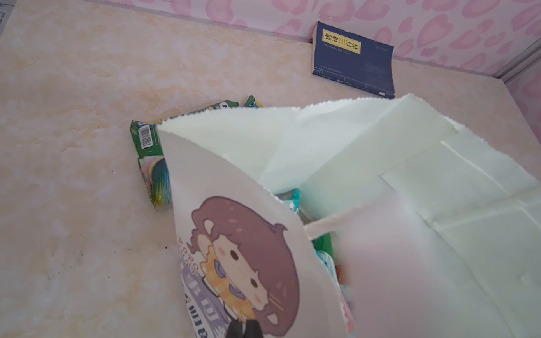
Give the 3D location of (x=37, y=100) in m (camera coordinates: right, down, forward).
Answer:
(-0.333, -0.091, 0.344)

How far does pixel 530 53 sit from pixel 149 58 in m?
0.921

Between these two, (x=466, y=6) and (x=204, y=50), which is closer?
(x=204, y=50)

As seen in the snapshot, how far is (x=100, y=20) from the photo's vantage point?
447 millimetres

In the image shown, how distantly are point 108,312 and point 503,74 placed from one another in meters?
1.047

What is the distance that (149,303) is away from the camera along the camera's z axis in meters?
0.281

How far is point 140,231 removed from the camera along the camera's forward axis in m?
0.313

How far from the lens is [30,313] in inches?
9.47

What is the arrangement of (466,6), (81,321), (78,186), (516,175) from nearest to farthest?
(516,175)
(81,321)
(78,186)
(466,6)

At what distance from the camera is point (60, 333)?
24.2 cm

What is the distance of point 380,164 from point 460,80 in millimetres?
707

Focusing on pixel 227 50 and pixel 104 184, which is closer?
pixel 104 184

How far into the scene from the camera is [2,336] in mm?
225

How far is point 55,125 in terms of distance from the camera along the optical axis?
1.106 feet

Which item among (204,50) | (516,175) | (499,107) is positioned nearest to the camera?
(516,175)

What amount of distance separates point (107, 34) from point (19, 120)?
20.2cm

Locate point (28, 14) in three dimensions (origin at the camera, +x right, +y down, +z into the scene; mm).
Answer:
(-399, -237, 403)

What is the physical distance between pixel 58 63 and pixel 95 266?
0.305 meters

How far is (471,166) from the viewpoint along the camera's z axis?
146mm

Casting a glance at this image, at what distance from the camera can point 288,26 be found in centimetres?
60.1

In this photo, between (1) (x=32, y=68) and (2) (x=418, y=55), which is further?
(2) (x=418, y=55)

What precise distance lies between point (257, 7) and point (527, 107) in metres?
0.750

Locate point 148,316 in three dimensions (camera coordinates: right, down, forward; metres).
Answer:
(-0.139, 0.157, 0.276)
